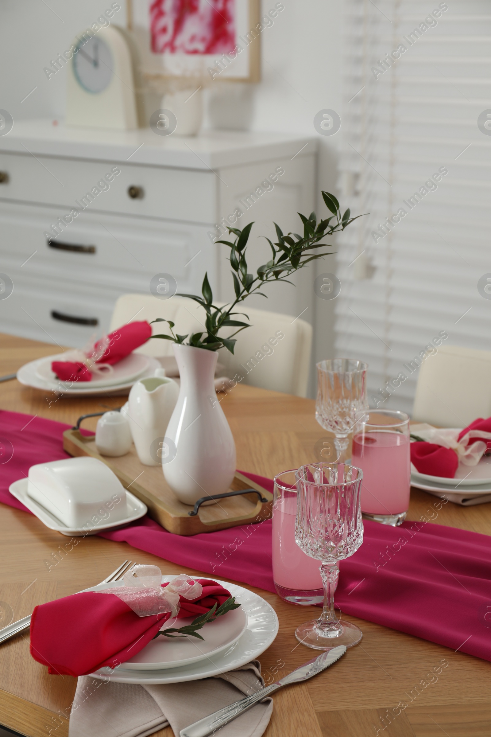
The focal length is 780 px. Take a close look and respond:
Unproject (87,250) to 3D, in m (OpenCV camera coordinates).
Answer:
(-0.55, -0.41, 2.74)

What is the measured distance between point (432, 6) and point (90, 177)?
4.00 feet

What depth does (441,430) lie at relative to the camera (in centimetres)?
126

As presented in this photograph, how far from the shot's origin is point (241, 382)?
5.78 feet

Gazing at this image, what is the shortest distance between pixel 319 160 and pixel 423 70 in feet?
1.60

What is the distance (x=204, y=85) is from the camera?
2744 mm

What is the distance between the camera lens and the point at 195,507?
100 centimetres

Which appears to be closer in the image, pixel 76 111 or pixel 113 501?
pixel 113 501

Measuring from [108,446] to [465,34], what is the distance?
1891mm

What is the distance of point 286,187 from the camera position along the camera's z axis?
8.86 feet

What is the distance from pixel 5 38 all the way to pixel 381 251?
6.49 feet

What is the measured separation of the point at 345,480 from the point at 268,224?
198cm

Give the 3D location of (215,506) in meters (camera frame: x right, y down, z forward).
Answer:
(-0.04, 0.19, 1.05)

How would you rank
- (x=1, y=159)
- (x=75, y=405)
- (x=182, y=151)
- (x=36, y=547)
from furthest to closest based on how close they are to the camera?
(x=1, y=159) → (x=182, y=151) → (x=75, y=405) → (x=36, y=547)

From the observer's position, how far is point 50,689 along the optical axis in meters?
0.70

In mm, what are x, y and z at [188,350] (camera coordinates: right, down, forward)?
(-72, -23, 991)

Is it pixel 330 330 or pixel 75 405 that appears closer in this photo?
pixel 75 405

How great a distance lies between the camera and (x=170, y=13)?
9.36ft

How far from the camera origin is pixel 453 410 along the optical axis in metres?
1.55

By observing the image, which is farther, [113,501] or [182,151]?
[182,151]

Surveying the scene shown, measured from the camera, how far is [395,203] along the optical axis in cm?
262

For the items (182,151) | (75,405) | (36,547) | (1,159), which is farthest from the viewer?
(1,159)

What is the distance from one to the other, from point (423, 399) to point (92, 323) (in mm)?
1536
